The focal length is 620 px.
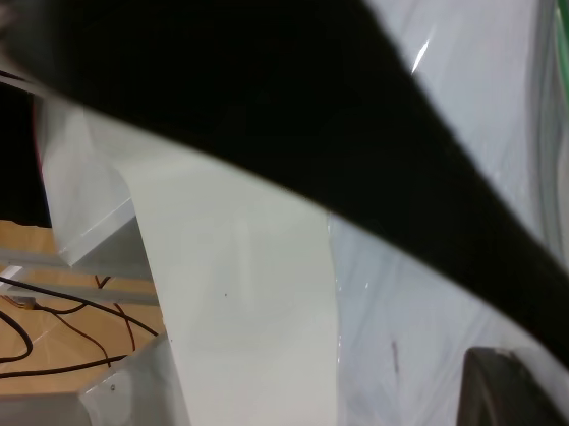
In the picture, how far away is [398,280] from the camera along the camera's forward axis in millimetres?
294

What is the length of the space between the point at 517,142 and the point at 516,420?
191mm

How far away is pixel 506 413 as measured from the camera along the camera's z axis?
10.8 centimetres

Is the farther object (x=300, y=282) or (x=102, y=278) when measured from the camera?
(x=102, y=278)

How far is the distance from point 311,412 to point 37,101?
2.932 feet

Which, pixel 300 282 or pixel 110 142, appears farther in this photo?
pixel 110 142

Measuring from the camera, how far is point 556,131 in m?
0.26

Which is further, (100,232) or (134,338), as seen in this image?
(134,338)

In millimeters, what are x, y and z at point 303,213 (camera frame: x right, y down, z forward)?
(11, 0, 339)

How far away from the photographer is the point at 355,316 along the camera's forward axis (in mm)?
308

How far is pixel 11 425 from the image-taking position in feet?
2.42

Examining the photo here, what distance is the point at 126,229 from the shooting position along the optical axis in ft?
2.89

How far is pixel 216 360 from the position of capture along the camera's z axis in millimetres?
364

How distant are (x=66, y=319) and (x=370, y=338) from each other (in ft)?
4.65

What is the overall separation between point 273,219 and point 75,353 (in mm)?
1319

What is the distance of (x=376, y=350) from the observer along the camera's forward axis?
0.30m

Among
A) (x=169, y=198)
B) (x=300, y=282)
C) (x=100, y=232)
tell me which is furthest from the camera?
(x=100, y=232)

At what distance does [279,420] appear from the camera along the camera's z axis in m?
0.33

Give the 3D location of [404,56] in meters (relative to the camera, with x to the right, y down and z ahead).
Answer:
(0.060, -0.079, 0.315)

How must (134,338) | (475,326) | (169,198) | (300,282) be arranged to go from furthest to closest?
(134,338)
(169,198)
(300,282)
(475,326)

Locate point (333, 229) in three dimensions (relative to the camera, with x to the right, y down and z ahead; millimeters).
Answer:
(26, 9, 325)

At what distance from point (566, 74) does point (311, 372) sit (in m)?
0.18

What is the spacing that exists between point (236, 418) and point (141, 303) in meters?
0.79
